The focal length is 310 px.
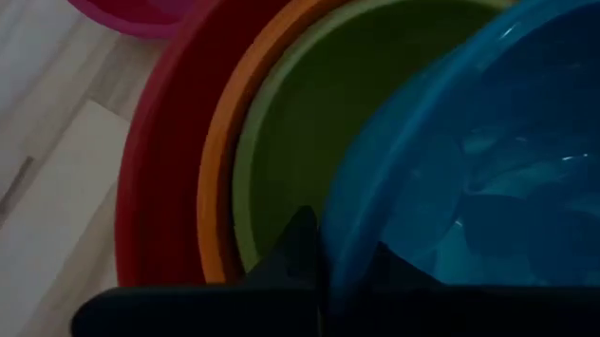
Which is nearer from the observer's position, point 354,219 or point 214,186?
point 354,219

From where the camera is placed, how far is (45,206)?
20.0 centimetres

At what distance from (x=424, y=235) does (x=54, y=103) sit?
236 millimetres

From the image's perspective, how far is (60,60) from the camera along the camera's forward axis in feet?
0.662

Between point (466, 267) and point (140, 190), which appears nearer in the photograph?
point (140, 190)

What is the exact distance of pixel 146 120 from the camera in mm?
101

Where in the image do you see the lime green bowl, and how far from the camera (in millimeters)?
(290,140), 143 millimeters

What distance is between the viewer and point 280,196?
5.60 inches

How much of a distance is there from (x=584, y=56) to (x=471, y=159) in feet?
0.161

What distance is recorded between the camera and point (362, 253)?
0.225ft

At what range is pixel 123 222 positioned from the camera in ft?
0.335

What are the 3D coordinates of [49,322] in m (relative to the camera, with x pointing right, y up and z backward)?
(-0.165, -0.102, -0.200)

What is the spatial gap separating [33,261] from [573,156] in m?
0.305

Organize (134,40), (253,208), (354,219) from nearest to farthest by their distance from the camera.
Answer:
1. (354,219)
2. (253,208)
3. (134,40)

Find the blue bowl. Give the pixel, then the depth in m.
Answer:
(470, 160), 0.123 m

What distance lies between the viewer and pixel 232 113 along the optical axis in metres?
0.117

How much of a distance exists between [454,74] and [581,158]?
105 millimetres

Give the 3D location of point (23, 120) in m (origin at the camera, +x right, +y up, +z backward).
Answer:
(-0.180, 0.031, -0.199)

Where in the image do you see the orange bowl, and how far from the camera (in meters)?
[215,178], 0.116 meters

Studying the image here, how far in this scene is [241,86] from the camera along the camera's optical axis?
11.7cm
